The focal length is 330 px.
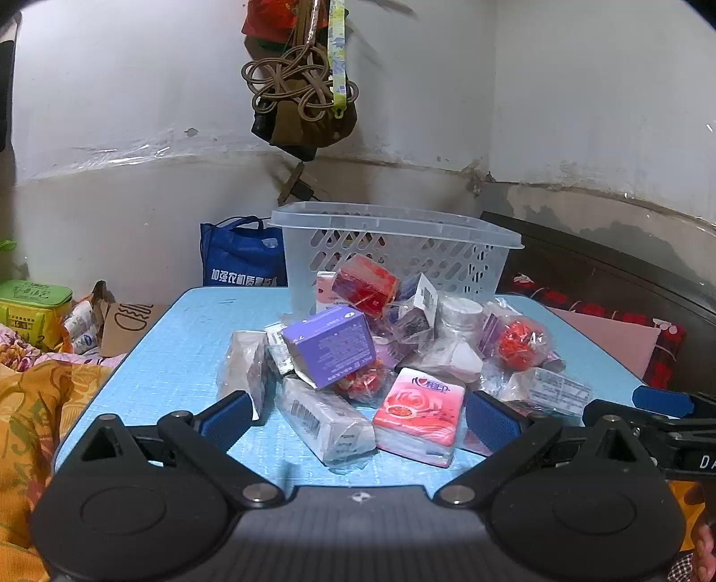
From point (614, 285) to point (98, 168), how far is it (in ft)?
5.245

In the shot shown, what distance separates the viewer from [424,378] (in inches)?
9.78

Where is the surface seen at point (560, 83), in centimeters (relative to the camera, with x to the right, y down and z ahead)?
(79.1, -89.3, 86.6)

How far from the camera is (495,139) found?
123.4 centimetres

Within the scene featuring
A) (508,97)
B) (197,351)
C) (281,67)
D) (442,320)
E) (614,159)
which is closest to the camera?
(442,320)

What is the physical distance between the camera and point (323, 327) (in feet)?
0.759

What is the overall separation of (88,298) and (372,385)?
0.969 m

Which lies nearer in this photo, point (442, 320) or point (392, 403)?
point (392, 403)

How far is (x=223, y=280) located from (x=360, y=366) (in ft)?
2.459

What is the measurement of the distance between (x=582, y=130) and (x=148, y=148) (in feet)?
4.693

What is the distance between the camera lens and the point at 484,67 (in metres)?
1.085

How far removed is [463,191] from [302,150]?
748mm

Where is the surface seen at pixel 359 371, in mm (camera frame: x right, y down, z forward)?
(4, 42, 250)

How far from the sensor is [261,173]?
3.052 feet

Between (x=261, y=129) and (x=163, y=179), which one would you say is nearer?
(x=261, y=129)

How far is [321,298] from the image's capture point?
1.103 feet

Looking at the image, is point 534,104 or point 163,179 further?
point 534,104

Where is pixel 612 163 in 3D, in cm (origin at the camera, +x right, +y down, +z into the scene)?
(87.0, -51.6, 79.0)

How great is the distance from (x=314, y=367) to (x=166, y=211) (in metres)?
0.880

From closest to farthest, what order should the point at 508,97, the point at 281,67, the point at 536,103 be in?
the point at 281,67 < the point at 536,103 < the point at 508,97

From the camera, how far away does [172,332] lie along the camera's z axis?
1.137ft

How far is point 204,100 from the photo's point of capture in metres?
0.760

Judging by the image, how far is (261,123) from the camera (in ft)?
2.335
